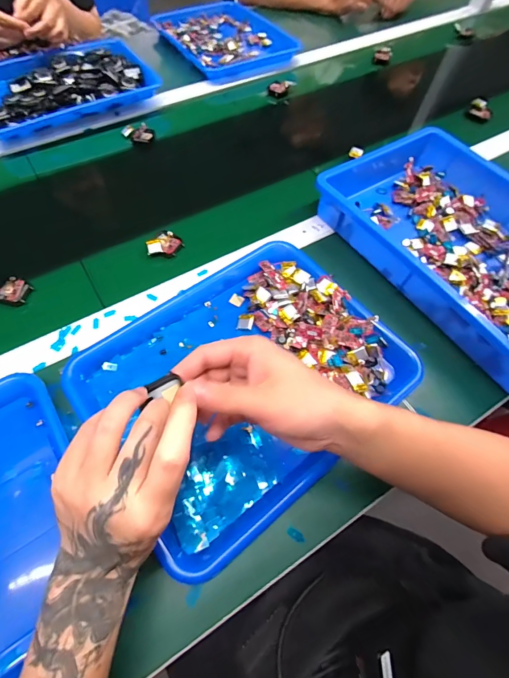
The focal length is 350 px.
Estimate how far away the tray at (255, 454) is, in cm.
38.5
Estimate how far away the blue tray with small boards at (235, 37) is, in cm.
85.8
